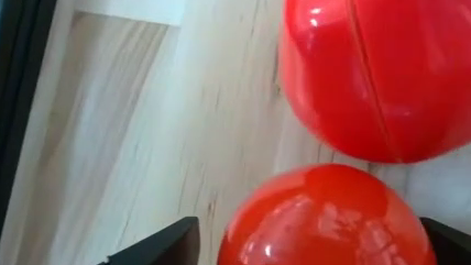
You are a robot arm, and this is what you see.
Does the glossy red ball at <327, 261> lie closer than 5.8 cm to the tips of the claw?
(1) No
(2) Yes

2

